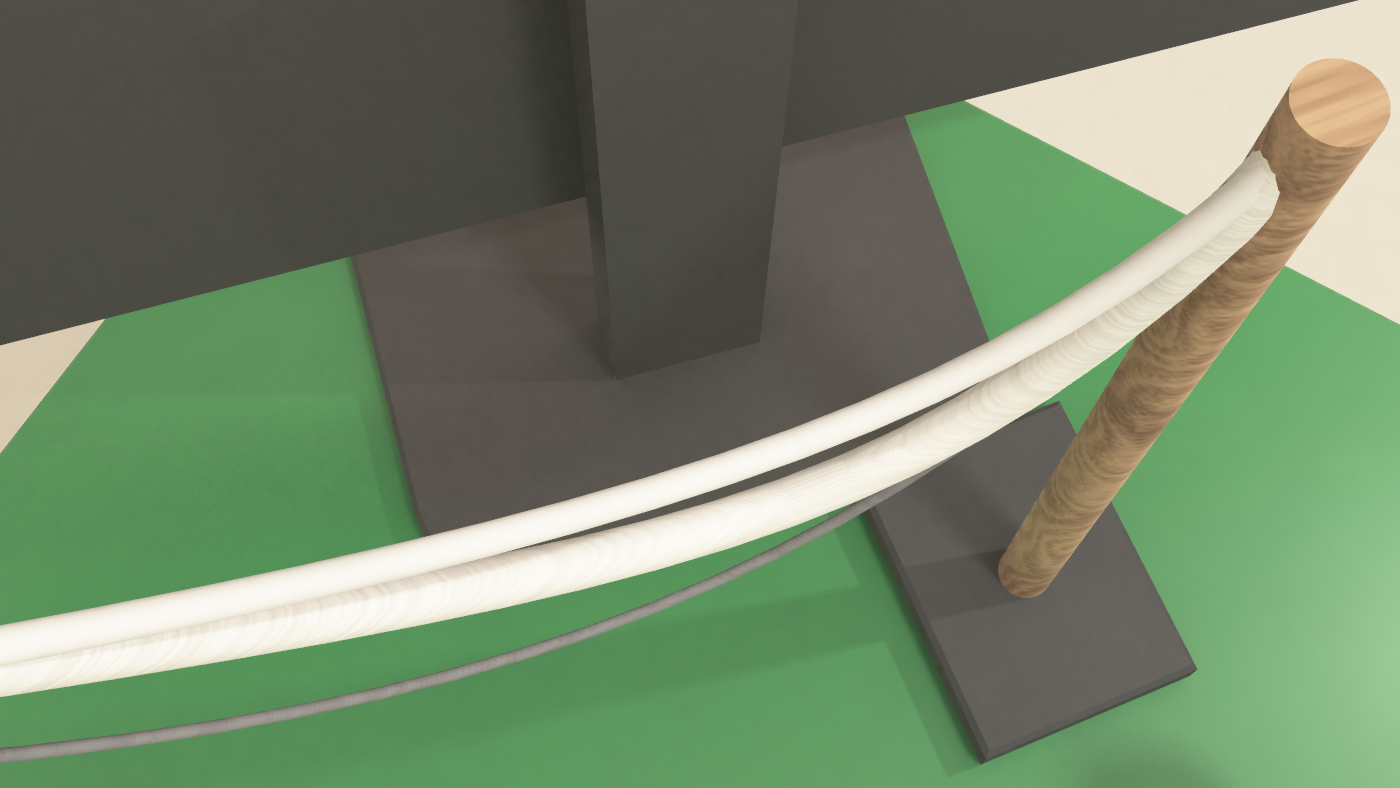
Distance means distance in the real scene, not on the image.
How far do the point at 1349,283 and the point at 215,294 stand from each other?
127.0cm

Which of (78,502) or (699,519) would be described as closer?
(699,519)

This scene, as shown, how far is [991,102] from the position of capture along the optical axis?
175.2 cm

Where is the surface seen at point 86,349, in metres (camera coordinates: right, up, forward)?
(-0.229, 0.017, 0.682)

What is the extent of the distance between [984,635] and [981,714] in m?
0.028

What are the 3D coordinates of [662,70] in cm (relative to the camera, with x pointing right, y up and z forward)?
(-1.0, 8.4, 47.7)

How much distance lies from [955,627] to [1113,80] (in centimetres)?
123.2

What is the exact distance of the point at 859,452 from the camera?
0.433 metres

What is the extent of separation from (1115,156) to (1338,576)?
3.695 feet

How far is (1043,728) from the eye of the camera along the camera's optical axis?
62.1 cm

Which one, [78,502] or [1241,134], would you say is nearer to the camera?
[78,502]

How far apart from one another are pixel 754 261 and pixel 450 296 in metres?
0.133

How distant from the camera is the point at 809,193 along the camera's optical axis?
0.698m

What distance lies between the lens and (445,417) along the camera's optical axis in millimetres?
664

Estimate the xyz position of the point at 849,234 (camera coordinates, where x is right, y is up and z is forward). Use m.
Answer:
(0.057, 0.060, 0.692)

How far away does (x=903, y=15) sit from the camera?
1.774ft

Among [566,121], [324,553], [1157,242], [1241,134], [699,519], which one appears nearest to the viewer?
[1157,242]

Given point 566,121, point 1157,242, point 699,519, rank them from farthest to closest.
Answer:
point 566,121 → point 699,519 → point 1157,242

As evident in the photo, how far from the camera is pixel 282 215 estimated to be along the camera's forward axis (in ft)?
1.784

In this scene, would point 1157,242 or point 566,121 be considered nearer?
point 1157,242

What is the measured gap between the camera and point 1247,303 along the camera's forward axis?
401mm

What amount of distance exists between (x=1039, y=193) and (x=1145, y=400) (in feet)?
0.868

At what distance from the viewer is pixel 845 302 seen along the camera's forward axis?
682 millimetres
